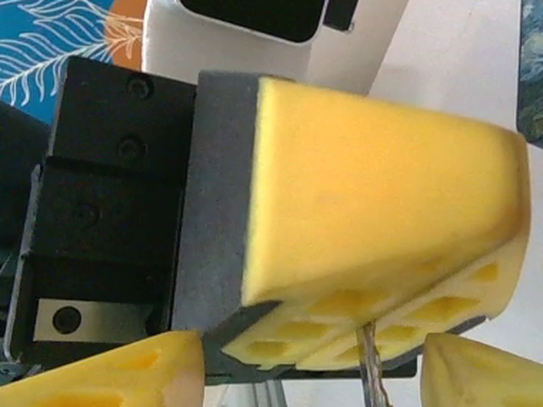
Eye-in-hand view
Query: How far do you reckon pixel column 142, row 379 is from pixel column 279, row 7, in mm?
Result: 103 mm.
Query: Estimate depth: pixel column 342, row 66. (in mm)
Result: 708 mm.
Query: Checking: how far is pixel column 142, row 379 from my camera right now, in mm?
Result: 77 mm.
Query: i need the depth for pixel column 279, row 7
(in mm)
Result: 145 mm.
